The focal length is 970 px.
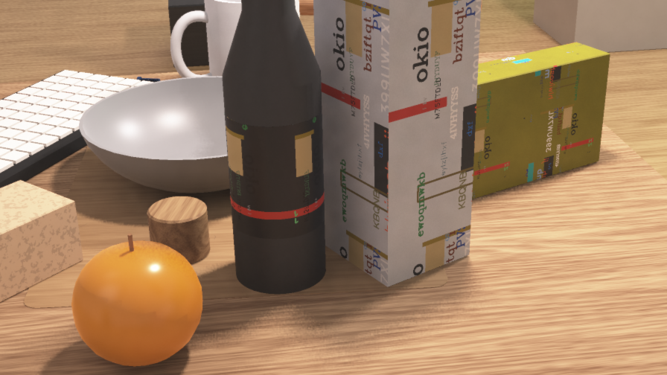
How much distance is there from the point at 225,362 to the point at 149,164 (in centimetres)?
20.0

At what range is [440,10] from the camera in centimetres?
57.1

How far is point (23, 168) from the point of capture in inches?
30.73

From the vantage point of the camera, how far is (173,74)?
40.50 inches

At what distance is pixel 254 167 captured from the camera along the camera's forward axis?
0.585 m

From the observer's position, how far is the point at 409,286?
62.7cm

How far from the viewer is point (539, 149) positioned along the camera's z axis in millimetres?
759

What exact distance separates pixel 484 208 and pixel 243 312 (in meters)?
0.219

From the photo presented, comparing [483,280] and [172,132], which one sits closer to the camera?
[483,280]

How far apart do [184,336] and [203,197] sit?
0.228m

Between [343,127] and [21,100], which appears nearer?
[343,127]

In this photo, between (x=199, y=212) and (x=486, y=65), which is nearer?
(x=199, y=212)

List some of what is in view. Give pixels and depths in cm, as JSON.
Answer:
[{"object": "box", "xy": [538, 115], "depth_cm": 74.5}, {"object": "cylinder", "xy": [181, 226], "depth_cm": 64.3}, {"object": "bowl", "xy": [163, 133], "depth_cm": 84.0}]

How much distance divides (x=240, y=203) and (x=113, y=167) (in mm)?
165

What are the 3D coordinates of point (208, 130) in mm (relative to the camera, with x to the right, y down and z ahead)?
(-109, -50, 850)

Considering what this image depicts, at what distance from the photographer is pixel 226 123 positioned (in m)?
0.592

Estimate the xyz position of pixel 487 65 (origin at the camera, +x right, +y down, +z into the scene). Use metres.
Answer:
(0.117, -0.093, 0.738)

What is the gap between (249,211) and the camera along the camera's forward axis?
0.601 metres
